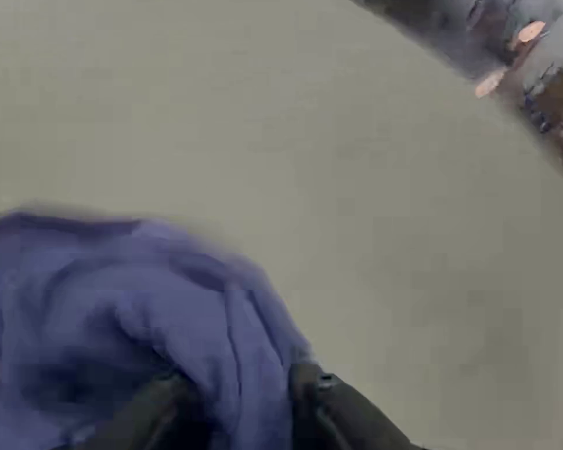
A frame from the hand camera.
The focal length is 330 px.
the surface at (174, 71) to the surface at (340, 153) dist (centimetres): 22
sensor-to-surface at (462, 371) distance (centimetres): 32
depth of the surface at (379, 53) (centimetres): 67
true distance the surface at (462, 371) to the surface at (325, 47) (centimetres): 55
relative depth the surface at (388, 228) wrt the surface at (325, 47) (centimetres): -18
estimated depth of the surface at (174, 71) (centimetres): 34
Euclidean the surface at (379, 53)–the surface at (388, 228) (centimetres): 51
